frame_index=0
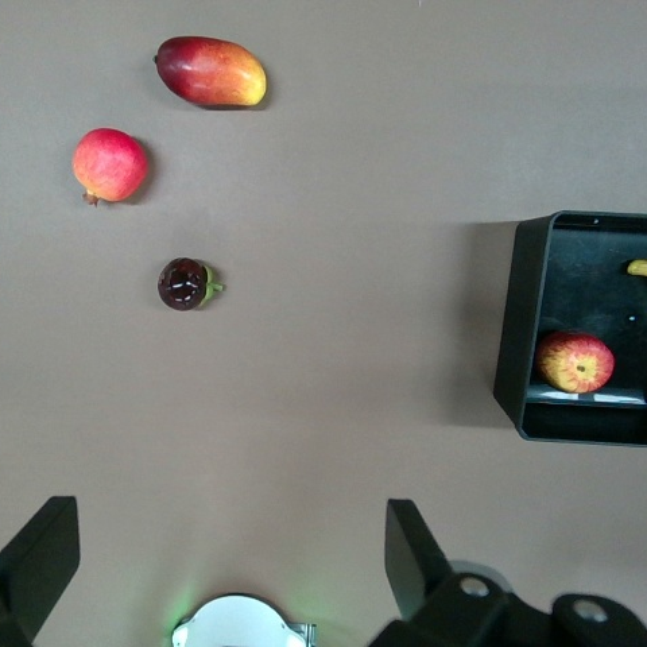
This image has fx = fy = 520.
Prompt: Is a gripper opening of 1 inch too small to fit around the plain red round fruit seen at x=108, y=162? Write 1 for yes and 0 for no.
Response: 1

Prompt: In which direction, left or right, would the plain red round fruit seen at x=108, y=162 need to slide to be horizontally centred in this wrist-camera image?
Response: Right

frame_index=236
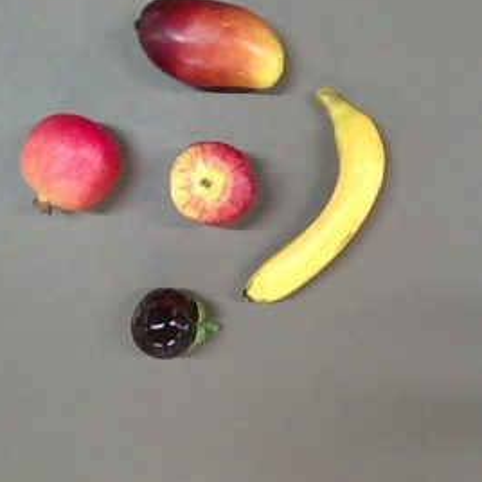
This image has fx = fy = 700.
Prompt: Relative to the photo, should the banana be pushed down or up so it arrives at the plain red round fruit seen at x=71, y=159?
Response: Up

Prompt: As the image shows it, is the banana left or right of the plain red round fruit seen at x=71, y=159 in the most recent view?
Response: Right

